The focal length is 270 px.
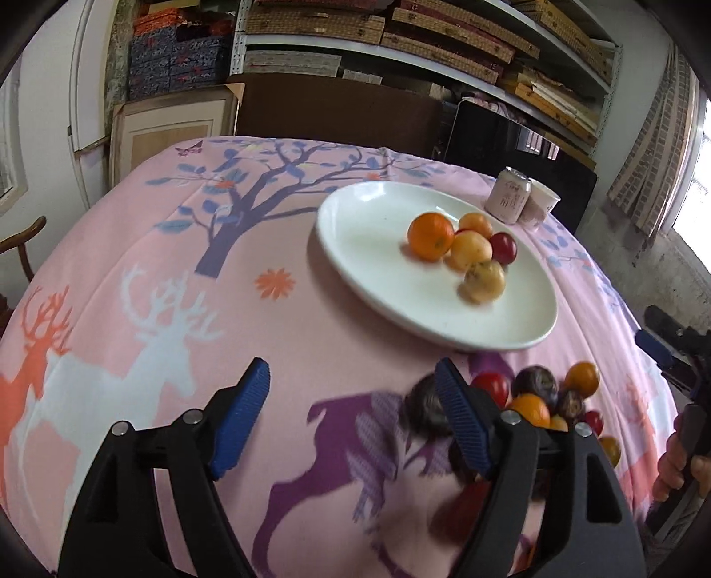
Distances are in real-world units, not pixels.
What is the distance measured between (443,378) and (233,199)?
0.298 m

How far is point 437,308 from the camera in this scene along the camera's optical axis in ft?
0.718

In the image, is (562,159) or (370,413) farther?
(562,159)

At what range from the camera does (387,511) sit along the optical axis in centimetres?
11.3

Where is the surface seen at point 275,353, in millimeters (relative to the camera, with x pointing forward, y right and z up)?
(171, -49, -39)

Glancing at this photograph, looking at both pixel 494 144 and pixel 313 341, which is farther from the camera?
pixel 494 144

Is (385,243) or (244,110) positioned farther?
(244,110)

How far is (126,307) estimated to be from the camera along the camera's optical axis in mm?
156

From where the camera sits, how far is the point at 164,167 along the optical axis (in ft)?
1.094

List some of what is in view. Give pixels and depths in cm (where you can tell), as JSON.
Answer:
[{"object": "wooden chair", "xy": [22, 240]}, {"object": "white plate", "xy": [356, 231], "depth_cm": 27.1}]

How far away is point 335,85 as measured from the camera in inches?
33.14

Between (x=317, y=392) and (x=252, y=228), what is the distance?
0.585ft

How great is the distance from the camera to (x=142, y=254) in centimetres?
19.7

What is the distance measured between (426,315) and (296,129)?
1.026 m

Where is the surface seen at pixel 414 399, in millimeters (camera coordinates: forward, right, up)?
(149, 37, -62)

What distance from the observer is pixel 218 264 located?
0.709 feet

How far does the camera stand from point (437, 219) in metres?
0.247

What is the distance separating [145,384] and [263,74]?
114.6 centimetres
